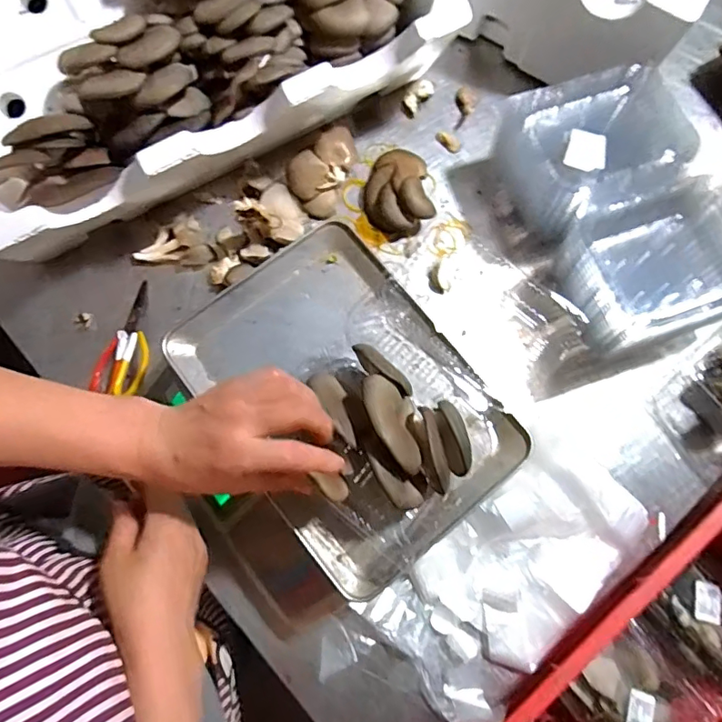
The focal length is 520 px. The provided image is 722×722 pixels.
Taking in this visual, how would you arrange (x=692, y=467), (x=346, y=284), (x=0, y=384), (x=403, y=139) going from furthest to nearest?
(x=403, y=139), (x=692, y=467), (x=346, y=284), (x=0, y=384)

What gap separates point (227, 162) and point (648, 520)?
0.64 meters

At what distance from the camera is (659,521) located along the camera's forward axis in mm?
606

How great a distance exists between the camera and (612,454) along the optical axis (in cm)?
61.4

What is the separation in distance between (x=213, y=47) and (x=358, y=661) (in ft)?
2.25

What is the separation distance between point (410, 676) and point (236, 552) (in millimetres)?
230

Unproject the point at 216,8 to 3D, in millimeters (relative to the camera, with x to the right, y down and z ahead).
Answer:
(-154, -376, 550)

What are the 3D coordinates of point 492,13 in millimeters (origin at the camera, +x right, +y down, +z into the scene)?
(175, -464, 688)

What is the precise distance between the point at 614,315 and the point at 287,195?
0.41 meters

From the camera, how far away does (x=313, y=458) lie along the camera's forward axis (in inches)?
14.29

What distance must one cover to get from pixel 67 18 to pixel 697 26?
33.65 inches

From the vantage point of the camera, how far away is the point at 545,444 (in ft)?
1.90

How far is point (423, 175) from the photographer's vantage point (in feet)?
2.24

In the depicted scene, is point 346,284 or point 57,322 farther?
point 57,322

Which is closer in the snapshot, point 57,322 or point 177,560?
point 177,560

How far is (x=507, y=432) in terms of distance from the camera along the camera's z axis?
517mm

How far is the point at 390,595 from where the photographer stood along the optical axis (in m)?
0.56

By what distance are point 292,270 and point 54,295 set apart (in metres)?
0.31

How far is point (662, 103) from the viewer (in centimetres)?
59.8

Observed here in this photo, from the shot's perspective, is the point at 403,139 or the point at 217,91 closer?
the point at 217,91

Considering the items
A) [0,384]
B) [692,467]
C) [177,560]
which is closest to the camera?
[0,384]

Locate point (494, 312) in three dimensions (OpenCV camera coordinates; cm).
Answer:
(17.4, -6.3, 67.2)

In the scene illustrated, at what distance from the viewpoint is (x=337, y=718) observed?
1.800 feet
